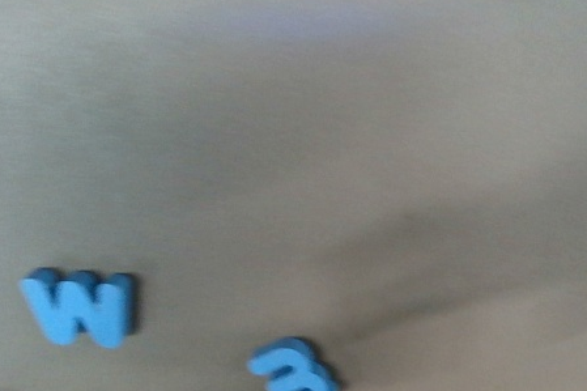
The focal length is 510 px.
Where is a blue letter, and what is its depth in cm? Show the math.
Position in the image: (72, 306)
Edge pixels: (29, 305), (131, 311)
Apparent size = √((131 - 29)² + (311 - 305)²) = 102 px
Physical size ≈ 3.9 cm
Distance = focal length · physical size / apparent size = 510 · 3.9 / 102 = 19.5 cm
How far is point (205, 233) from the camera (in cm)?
18.7
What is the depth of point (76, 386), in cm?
22.5
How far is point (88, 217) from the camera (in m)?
0.185
